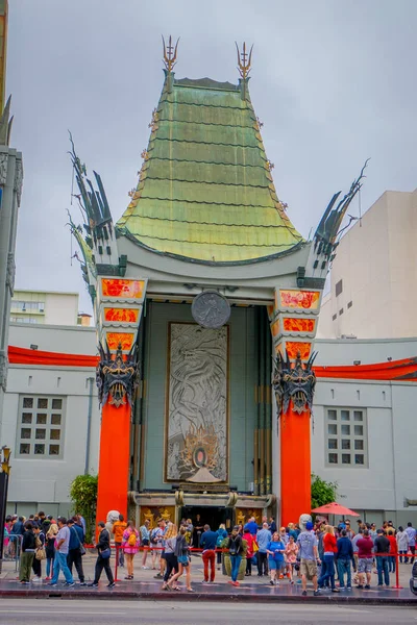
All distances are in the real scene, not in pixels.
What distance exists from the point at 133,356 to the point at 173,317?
177 inches

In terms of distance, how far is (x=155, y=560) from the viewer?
1056 inches

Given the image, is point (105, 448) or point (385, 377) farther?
point (385, 377)

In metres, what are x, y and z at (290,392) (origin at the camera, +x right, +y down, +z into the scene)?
(3.52, 3.43, 36.47)

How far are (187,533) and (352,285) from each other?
44.2 m

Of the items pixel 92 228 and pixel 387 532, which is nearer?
pixel 387 532

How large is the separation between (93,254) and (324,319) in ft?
127

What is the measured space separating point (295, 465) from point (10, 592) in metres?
19.8

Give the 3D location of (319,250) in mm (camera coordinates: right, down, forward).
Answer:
(4879, -2726, 37312)

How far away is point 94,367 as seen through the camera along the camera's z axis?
39062 mm

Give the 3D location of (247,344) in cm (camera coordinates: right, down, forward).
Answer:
(185, 151, 4022)

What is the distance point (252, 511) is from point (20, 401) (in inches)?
449

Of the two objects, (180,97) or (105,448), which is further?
(180,97)

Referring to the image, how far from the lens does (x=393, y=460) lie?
39500 mm

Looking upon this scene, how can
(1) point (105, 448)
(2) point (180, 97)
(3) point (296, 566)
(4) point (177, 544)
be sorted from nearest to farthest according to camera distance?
(4) point (177, 544), (3) point (296, 566), (1) point (105, 448), (2) point (180, 97)

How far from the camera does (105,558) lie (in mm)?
18781

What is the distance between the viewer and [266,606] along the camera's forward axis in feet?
55.8

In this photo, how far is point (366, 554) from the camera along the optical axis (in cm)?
2130

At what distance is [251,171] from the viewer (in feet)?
132

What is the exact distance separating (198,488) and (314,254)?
11.4 m

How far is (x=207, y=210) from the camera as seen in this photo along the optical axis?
128 feet

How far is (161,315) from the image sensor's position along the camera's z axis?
131ft

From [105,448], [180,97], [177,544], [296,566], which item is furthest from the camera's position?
[180,97]
